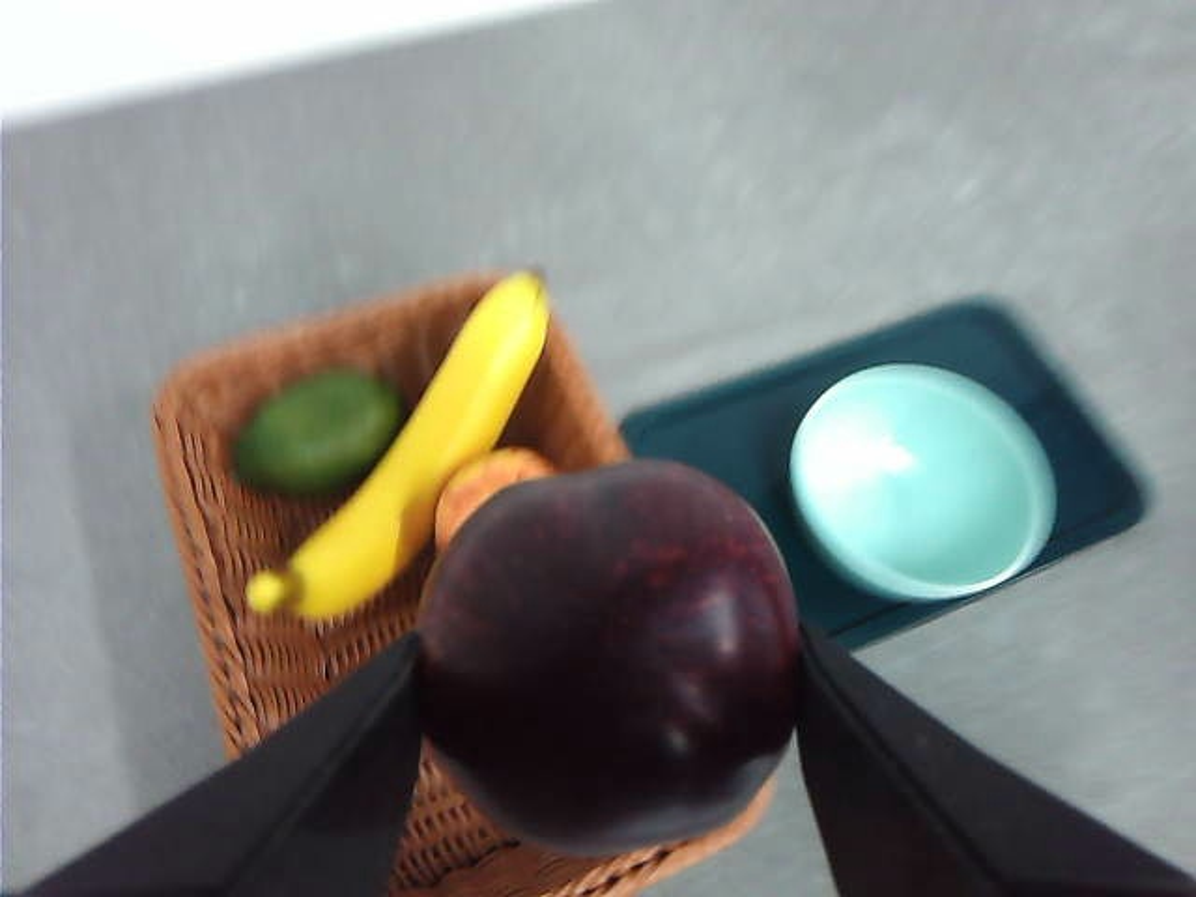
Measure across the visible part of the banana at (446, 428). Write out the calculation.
Real size ≈ 18.2 cm
Edge pixels: (295, 613), (549, 304)
Apparent size = √((549 - 295)² + (613 - 304)²) = 400 px
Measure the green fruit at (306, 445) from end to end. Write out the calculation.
Real size ≈ 7.2 cm
Edge pixels: (271, 492), (364, 371)
Apparent size = √((364 - 271)² + (492 - 371)²) = 153 px
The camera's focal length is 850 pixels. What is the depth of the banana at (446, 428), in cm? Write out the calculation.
Distance = focal length · real size / apparent size = 850 · 18.2 / 400 = 38.7 cm
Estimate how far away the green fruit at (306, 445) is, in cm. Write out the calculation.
Distance = focal length · real size / apparent size = 850 · 7.2 / 153 = 40.0 cm
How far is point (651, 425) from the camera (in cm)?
47.4
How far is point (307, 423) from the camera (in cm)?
39.3
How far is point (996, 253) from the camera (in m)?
0.559
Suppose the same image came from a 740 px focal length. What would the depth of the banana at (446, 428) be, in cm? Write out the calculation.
Distance = focal length · real size / apparent size = 740 · 18.2 / 400 = 33.7 cm
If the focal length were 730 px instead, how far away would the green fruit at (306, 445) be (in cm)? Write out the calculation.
Distance = focal length · real size / apparent size = 730 · 7.2 / 153 = 34.4 cm
